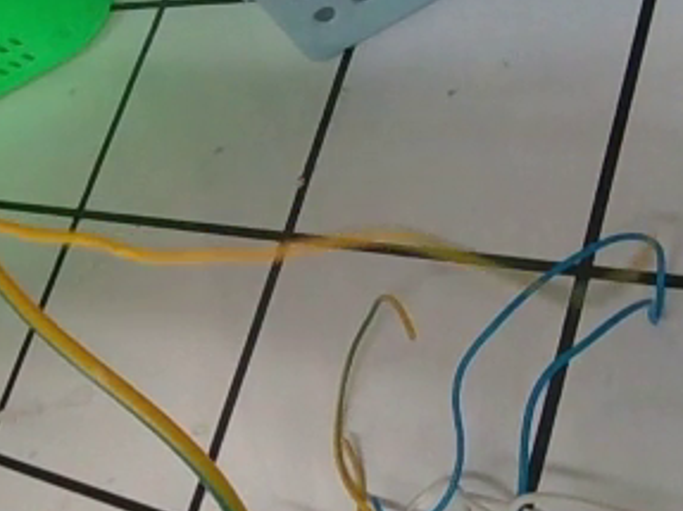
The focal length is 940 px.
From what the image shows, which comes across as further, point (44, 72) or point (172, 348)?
point (44, 72)

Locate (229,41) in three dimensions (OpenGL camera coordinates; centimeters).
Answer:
(-4.4, 8.4, -37.1)

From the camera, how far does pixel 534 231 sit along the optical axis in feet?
0.921

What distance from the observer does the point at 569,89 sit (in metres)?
0.296

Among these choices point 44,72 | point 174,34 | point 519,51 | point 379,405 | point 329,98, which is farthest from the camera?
point 44,72

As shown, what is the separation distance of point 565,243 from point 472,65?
7.4 cm

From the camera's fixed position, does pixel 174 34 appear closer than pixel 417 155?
No

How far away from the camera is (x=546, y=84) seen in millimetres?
300

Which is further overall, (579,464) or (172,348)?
(172,348)

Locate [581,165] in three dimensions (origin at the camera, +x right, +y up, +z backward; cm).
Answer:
(7.0, 2.6, -28.3)

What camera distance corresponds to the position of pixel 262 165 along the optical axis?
0.337 m

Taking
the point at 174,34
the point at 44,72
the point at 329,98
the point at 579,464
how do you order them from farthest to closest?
1. the point at 44,72
2. the point at 174,34
3. the point at 329,98
4. the point at 579,464

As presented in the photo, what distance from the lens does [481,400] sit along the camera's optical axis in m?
0.266

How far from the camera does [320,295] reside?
0.303 meters

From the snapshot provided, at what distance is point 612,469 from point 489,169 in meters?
0.099

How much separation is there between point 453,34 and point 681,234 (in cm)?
10.7

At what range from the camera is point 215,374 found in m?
0.308

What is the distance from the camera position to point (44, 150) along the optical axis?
0.393 metres

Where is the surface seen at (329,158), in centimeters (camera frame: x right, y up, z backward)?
(-0.5, 3.3, -32.4)

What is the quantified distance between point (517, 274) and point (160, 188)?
5.71 inches

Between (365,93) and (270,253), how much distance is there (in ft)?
0.212

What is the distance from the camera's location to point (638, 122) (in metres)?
0.281

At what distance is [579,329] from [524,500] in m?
0.049
